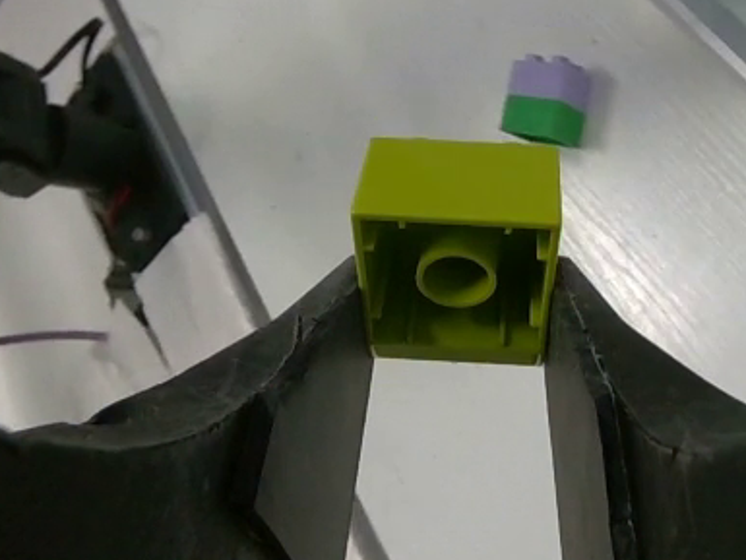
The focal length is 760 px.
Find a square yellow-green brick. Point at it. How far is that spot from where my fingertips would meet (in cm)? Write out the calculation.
Where the fingertips would meet: pixel (458, 272), depth: about 14.9 cm
Square yellow-green brick: pixel (456, 221), depth: about 11.4 cm
Ahead = object depth - fingertip depth = 11.4 - 14.9 = -3.5 cm
Right of the fingertips: about 0.1 cm
Down from the fingertips: about -1.2 cm
Straight-line distance = sqrt(ahead^2 + right^2 + down^2) = sqrt((-3.5)^2 + 0.1^2 + (-1.2)^2) = 3.7 cm
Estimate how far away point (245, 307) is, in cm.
52.4
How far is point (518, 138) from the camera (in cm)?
40.8
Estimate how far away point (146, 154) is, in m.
0.600
